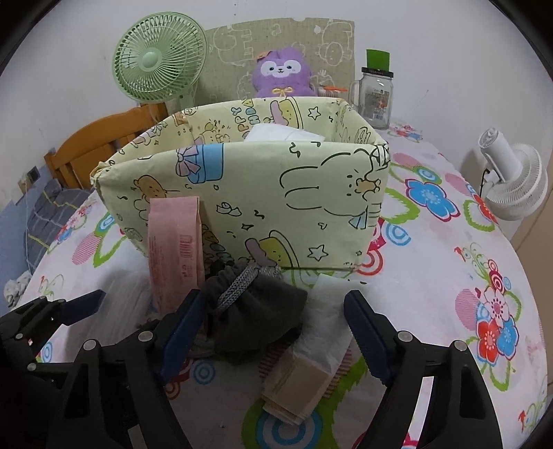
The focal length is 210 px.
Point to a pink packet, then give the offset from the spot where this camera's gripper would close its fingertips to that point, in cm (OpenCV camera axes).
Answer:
(173, 238), offset (-5.9, -3.5, -1.8)

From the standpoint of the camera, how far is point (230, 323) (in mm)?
103

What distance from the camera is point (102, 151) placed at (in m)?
0.59

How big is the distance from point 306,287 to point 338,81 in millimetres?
543

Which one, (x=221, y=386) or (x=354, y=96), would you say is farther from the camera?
(x=354, y=96)

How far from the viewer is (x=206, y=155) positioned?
93 millimetres

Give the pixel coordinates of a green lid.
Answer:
(378, 60)

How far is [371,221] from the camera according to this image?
0.11 metres

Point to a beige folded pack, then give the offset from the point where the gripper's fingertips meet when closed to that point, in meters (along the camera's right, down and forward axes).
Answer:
(297, 380), offset (0.011, 0.040, -0.034)

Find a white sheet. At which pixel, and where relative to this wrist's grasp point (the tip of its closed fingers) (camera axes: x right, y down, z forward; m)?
[325,318], offset (0.028, 0.010, -0.016)

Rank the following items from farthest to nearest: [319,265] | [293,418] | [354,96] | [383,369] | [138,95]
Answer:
[354,96] → [138,95] → [319,265] → [293,418] → [383,369]

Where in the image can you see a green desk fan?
[159, 59]

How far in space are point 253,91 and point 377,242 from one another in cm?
52.7

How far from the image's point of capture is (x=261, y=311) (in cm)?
10.4

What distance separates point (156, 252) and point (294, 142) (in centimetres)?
10.0

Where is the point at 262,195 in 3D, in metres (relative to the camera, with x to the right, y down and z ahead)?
(-0.006, -0.021, 0.107)

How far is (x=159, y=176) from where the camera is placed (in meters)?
0.10

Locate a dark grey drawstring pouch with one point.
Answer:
(256,311)

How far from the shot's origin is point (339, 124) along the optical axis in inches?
6.89

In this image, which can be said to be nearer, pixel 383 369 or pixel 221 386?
pixel 383 369

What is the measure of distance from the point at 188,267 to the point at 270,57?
0.51 m

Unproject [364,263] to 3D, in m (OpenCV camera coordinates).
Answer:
(0.071, 0.021, 0.157)

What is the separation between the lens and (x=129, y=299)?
0.15 meters
